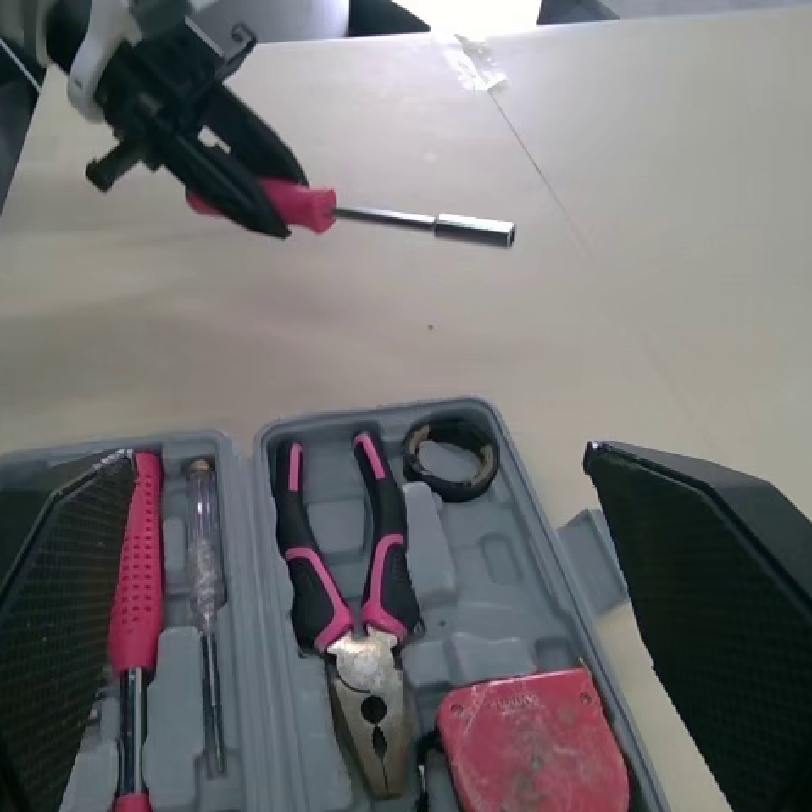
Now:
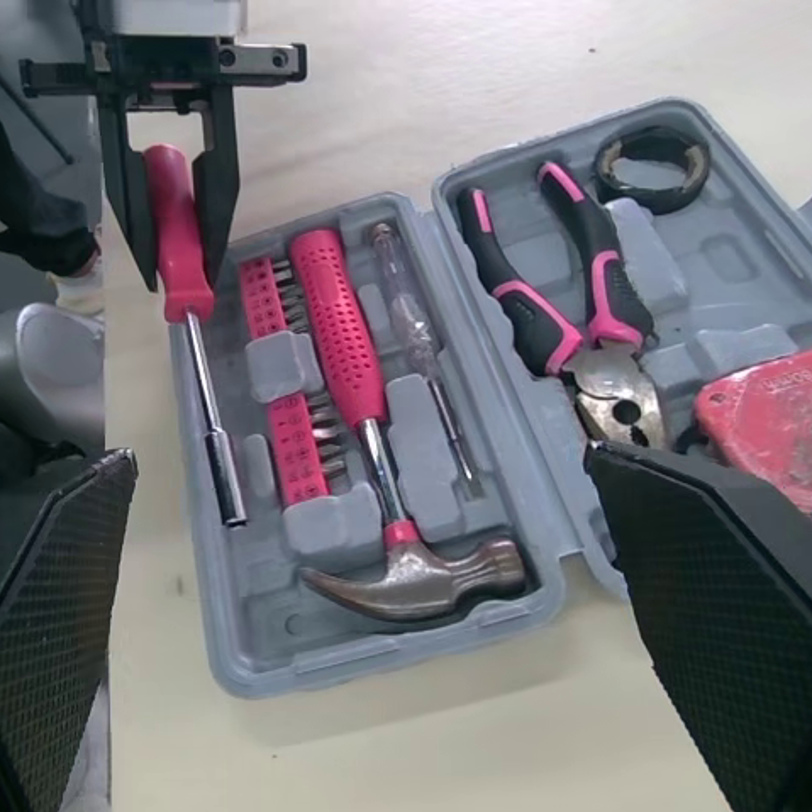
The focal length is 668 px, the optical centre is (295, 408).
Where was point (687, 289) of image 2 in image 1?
[456, 584]
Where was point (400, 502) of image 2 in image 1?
[140, 771]
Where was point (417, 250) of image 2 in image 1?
[225, 496]
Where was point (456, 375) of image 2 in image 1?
[229, 636]
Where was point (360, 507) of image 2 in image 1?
[98, 771]
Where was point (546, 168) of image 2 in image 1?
[360, 438]
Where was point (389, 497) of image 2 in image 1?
[130, 762]
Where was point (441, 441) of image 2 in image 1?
[197, 707]
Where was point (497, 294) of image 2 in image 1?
[288, 556]
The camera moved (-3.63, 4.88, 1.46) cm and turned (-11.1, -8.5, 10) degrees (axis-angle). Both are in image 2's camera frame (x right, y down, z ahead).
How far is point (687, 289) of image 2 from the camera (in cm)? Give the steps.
Match in image 1: (456, 584)
Lens distortion: small
Without the rotation = (456, 584) rotated by (11.1, 8.5, -10) degrees = (577, 417)
Shift in y = 417 − 289 = 128 px
Pixels from centre = 417 − 408 = 9 px
Depth = (focal length × move down − pixels from centre × move ahead) / shift = (668 × 4.88 − 9 × 1.46) / 128 = (3259.84 − 13.14) / 128 = 3246.7 / 128 = 25.4 cm
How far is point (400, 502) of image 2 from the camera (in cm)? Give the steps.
Match in image 1: (140, 771)
Lens distortion: small
Without the rotation = (140, 771) rotated by (11.1, 8.5, -10) degrees = (298, 624)
Shift in y = 624 − 502 = 122 px
Pixels from centre = 624 − 408 = 216 px
Depth = (focal length × move down − pixels from centre × move ahead) / shift = (668 × 4.88 − 216 × 1.46) / 122 = (3259.84 − 315.36) / 122 = 2944.48 / 122 = 24.1 cm
